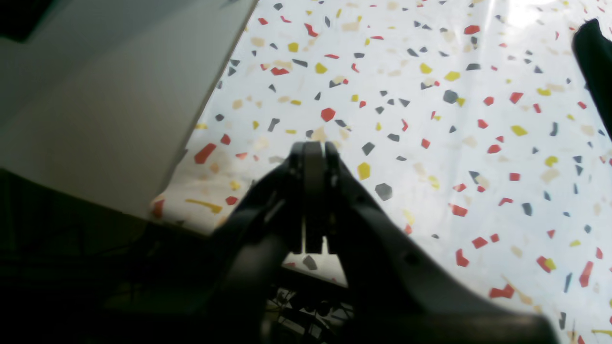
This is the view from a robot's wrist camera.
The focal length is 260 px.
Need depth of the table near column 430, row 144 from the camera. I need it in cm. Roughly 22.4 cm.
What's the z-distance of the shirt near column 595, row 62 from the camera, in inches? Roughly 9.5 in.
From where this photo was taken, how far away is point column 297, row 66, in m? Roughly 0.253 m.
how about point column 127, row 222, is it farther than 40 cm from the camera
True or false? False.
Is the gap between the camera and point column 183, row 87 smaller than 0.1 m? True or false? False.
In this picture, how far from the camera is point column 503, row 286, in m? Roughly 0.185 m.
